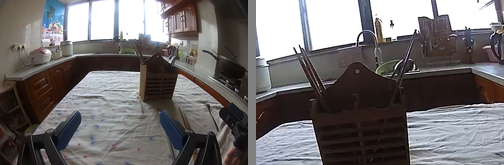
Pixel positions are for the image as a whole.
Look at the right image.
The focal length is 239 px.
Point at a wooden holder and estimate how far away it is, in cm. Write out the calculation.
Position in the image: (365, 135)
Opposite edges: (312, 125), (406, 115)
Size in pixels = √((406 - 312)² + (125 - 115)²) = 95 px
Physical size ≈ 14.6 cm
Depth = focal length × physical size / size in pixels = 239 × 14.6 / 95 = 36.7 cm
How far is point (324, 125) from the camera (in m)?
0.370
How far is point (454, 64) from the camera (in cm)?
176.2
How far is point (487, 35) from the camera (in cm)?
180.5
